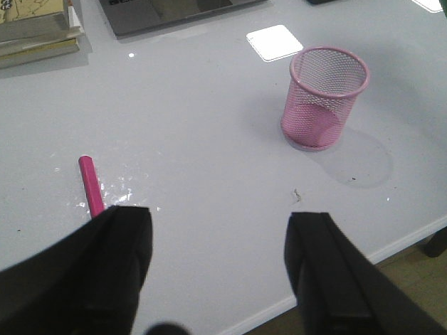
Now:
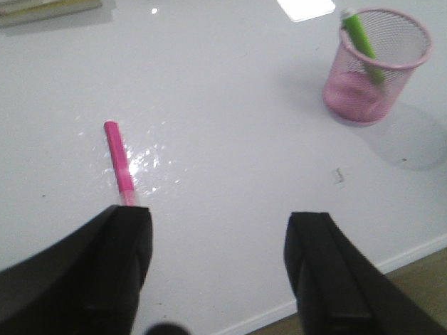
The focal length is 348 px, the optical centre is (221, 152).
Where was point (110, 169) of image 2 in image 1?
[84, 201]
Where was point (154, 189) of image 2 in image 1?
hidden
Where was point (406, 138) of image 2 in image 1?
[357, 160]
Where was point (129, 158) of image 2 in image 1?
[103, 190]
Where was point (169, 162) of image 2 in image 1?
[142, 191]
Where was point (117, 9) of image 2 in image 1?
[91, 54]
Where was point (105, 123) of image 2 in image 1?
[80, 158]
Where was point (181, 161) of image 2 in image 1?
[152, 190]
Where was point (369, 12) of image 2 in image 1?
[314, 51]
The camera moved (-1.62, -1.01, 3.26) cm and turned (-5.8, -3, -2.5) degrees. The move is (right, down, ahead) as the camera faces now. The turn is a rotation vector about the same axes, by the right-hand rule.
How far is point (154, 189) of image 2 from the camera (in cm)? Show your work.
Same point in image 1: hidden, so can't triangulate
Depth by eye ≈ 37.2 cm
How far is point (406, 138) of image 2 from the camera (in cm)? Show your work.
Same point in image 1: (357, 160)
Lens distortion: small
Without the rotation = (357, 160) rotated by (5.8, 3, 2.5) degrees = (379, 131)
Shift in x = 379 − 406 = -27 px
Pixels from centre = 379 − 221 = 158 px
Depth = (focal length × move right − pixels from centre × move ahead) / shift = (348 × (-1.62) − 158 × 3.26) / (-27) = (-563.76 − 515.08) / (-27) = -1078.84 / (-27) = 40.0 cm
